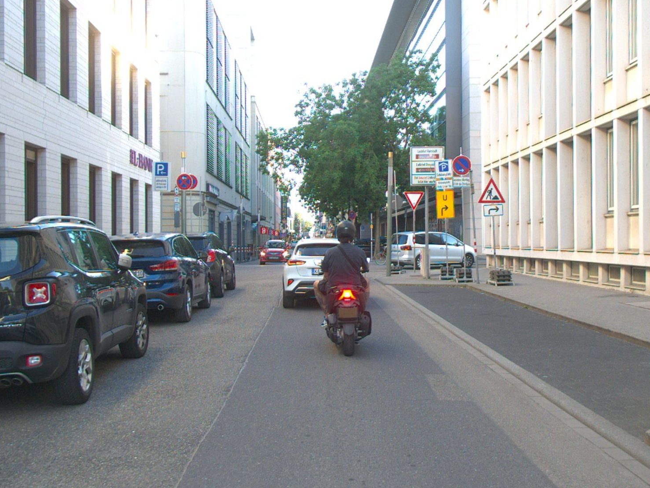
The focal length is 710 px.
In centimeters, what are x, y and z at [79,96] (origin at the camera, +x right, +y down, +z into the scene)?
(-701, -402, 2070)

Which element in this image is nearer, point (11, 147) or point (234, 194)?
point (11, 147)

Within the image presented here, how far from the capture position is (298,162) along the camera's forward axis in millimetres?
51759

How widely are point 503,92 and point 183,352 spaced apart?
20.4 metres

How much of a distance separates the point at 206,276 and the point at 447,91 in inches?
1483

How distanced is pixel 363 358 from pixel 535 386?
2415mm

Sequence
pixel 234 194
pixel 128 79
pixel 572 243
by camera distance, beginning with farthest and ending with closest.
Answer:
pixel 234 194 → pixel 128 79 → pixel 572 243

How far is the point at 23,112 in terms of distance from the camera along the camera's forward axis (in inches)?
659

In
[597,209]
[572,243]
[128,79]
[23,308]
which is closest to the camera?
[23,308]

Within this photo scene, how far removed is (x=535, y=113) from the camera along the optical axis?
22.8m

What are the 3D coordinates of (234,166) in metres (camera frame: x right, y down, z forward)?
(-7.69, -6.29, 60.99)

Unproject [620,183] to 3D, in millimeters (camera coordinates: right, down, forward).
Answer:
(6933, -1360, 16414)

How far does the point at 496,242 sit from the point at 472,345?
18.1 meters

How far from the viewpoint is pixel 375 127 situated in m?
50.5

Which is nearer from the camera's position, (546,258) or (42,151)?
(42,151)

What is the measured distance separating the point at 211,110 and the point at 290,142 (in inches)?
221

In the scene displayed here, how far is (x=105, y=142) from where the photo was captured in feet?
76.4

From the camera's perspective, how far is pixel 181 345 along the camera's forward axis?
10421 millimetres

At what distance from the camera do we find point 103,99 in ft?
75.6

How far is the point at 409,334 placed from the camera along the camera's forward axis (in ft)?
38.3

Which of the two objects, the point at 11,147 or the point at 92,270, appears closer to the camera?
the point at 92,270

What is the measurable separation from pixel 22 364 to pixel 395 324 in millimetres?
7678

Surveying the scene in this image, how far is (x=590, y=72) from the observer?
62.1ft
